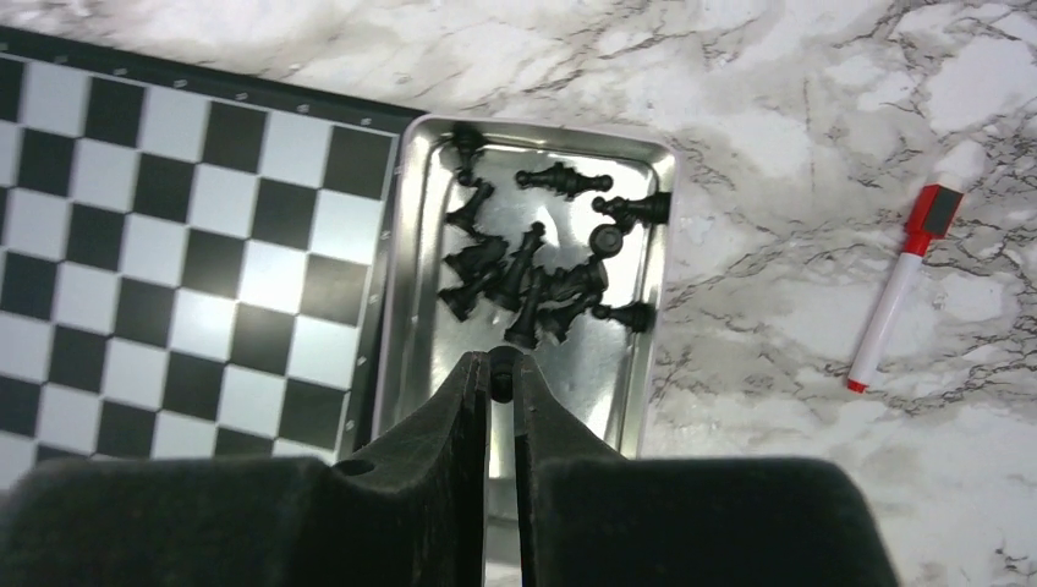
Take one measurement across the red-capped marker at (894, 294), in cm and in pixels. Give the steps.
True size ≈ 11.5 cm
Edges: (851, 389), (951, 174)
Apparent size = √((951 - 851)² + (389 - 174)²) = 237 px
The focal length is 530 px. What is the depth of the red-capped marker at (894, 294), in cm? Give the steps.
Depth = focal length × true size / apparent size = 530 × 11.5 / 237 = 25.7 cm
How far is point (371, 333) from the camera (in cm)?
26.2
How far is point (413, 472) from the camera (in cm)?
6.9
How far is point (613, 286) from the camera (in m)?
0.263
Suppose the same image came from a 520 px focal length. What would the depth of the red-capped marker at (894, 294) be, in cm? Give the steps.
Depth = focal length × true size / apparent size = 520 × 11.5 / 237 = 25.2 cm
